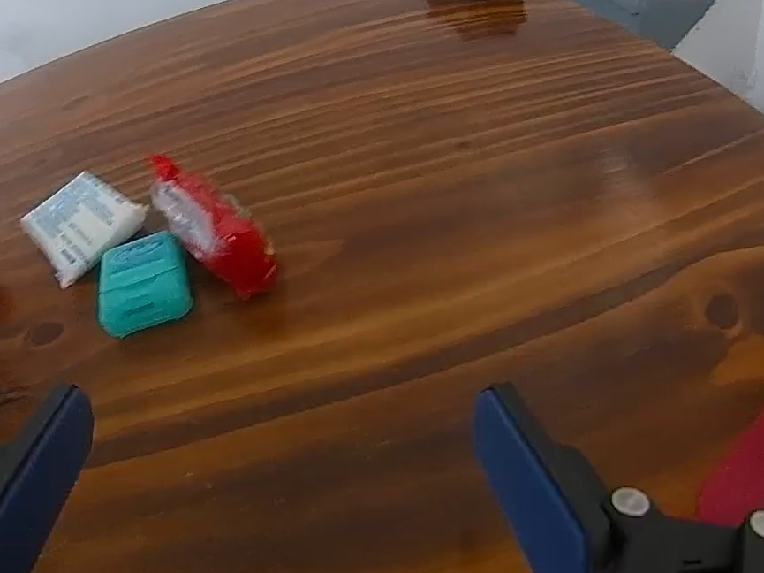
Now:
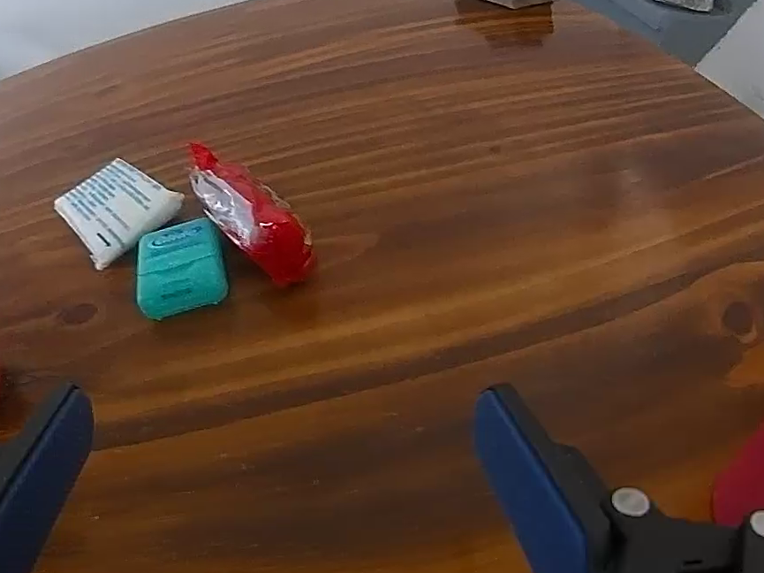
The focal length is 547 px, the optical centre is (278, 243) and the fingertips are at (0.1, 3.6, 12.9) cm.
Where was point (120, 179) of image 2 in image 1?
[84, 194]
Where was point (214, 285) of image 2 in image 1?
[176, 299]
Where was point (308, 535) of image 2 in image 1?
[276, 554]
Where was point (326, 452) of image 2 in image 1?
[292, 468]
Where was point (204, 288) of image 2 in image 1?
[165, 303]
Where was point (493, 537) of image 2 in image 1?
[466, 552]
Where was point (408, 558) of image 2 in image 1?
out of view
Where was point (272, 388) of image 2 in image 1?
[237, 403]
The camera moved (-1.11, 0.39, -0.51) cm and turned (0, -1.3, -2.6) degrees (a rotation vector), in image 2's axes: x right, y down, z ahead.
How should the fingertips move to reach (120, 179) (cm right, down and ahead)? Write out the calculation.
Same point in image 1: (84, 194)
Lens distortion: too large to triangulate
Depth by eye ~ 30.3 cm
Right of the camera ~ -9.1 cm
Down from the camera ~ -3.6 cm
From the fingertips = (right, down, depth) - fingertips = (-9.1, -3.6, 30.3) - (0.1, 3.6, 12.9) = (-9.2, -7.2, 17.4) cm
Between the fingers? no
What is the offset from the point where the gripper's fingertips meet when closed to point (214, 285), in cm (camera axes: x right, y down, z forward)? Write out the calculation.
Same point in image 1: (176, 299)
Lens distortion: small
Corrected for the turn = (176, 299) rotated by (0, 1.3, 2.6) degrees = (186, 294)
Disparity in x = 186 - 214 = -28 px
Pixels from centre = 186 - 278 = -92 px
Depth = (focal length * move right - pixels from centre * move ahead) / disparity = (547 * (-1.11) - (-92) * (-0.51)) / (-28) = (-607.17 - 46.92) / (-28) = -654.09 / (-28) = 23.4 cm
Right of the camera = (x - centre x) * depth / focal length = (214 - 278) * 23.4 / 547 = -2.7 cm
Down from the camera = (y - centre y) * depth / focal length = (285 - 243) * 23.4 / 547 = 1.8 cm
From the fingertips = (right, down, depth) - fingertips = (-2.7, 1.8, 23.4) - (0.1, 3.6, 12.9) = (-2.8, -1.8, 10.5) cm
Between the fingers? no
